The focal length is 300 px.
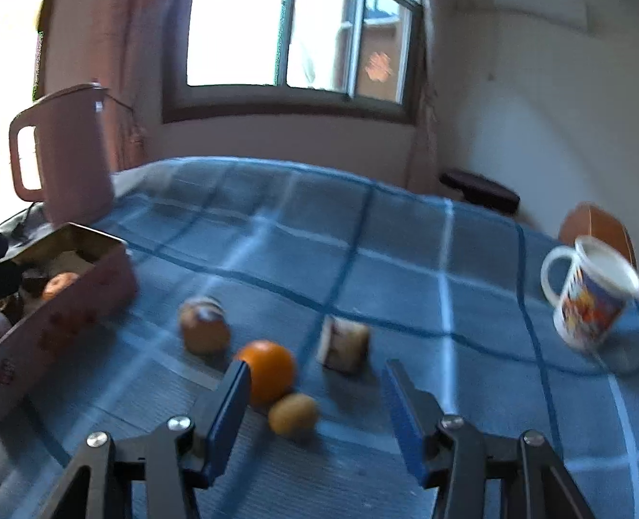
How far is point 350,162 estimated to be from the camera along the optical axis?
6.034 ft

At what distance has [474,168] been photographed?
7.054 ft

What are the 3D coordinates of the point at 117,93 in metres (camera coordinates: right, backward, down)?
(-0.693, -0.724, -0.609)

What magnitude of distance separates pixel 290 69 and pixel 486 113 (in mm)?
1600

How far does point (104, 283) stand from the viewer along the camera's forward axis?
0.639ft

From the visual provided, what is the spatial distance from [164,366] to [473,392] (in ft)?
0.71

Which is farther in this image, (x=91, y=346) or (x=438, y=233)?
(x=438, y=233)

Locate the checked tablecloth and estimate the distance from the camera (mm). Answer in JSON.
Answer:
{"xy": [370, 250], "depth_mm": 326}

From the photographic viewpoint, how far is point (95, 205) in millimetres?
366

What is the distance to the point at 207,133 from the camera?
1.14 meters

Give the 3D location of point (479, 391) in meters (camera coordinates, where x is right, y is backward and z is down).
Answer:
(0.116, -0.171, 0.091)

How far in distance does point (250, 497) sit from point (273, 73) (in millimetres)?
1639

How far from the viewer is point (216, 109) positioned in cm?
111.4

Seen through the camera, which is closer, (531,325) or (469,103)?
(531,325)

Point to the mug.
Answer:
(590, 293)

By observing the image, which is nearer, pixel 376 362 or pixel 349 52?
pixel 376 362

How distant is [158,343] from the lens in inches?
7.26

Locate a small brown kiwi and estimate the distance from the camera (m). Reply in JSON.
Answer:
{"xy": [294, 414], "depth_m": 0.133}

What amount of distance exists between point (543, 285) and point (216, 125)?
1299 mm

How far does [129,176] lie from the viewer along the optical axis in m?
0.47
